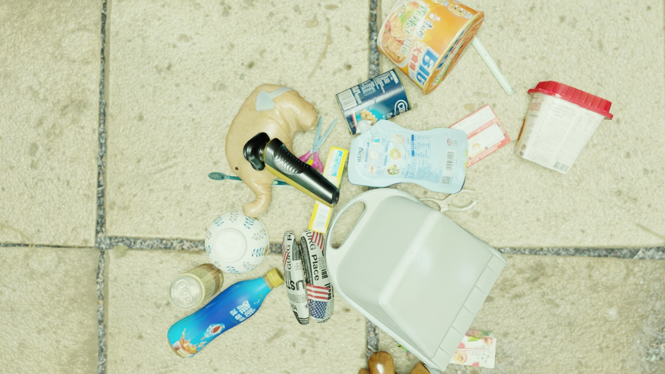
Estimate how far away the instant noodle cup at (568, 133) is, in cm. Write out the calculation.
Edge pixels: (529, 89), (611, 119)
Physical span ≈ 14.0 cm
Span in the image = √((611 - 529)² + (119 - 89)²) = 87 px
Focal length ≈ 480 px
Depth = focal length · physical span / span in the image = 480 · 14.0 / 87 = 77.2 cm
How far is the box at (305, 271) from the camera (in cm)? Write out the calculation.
Edge pixels: (305, 230), (321, 322)
Physical span ≈ 16.1 cm
Span in the image = √((321 - 305)² + (322 - 230)²) = 93 px
Depth = focal length · physical span / span in the image = 480 · 16.1 / 93 = 83.1 cm
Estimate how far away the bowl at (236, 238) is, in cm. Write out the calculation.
Edge pixels: (204, 242), (269, 242)
Physical span ≈ 11.2 cm
Span in the image = 269 - 204 = 65 px
Depth = focal length · physical span / span in the image = 480 · 11.2 / 65 = 82.7 cm
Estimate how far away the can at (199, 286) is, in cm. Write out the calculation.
Edge pixels: (170, 299), (222, 274)
Physical span ≈ 9.8 cm
Span in the image = √((222 - 170)² + (299 - 274)²) = 58 px
Depth = focal length · physical span / span in the image = 480 · 9.8 / 58 = 81.1 cm
